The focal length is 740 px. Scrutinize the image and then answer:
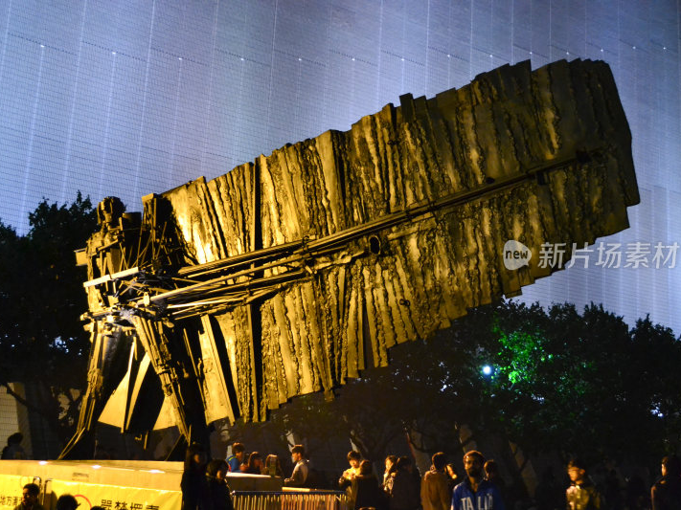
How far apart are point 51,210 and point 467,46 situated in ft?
111

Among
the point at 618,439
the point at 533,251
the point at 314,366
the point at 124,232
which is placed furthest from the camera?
the point at 618,439

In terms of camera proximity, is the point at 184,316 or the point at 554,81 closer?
the point at 554,81

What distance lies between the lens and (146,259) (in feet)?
31.2

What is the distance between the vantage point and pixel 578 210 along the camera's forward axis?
6.27m

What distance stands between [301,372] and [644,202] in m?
50.8

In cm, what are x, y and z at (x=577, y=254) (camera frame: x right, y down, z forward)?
(215, -1, 677)

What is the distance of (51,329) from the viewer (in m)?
19.9

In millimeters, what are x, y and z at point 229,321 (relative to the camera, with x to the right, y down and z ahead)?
(-1330, 791, 8877)

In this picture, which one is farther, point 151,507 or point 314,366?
point 314,366

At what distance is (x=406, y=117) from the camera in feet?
24.5

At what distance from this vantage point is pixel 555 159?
21.0ft

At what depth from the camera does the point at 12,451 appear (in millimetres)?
12308

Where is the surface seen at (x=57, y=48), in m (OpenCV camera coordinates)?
(-12.79, -9.37, 33.49)

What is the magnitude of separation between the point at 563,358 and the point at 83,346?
19.2 metres

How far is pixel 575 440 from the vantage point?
94.0 ft

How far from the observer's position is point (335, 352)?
791 centimetres

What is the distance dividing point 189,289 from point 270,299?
1024 millimetres

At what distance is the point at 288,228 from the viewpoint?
27.5ft

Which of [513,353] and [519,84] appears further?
[513,353]

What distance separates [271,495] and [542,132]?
4375mm

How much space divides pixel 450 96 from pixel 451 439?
85.2 feet

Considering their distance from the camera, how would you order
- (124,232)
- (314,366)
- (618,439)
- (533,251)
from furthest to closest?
(618,439) → (124,232) → (314,366) → (533,251)
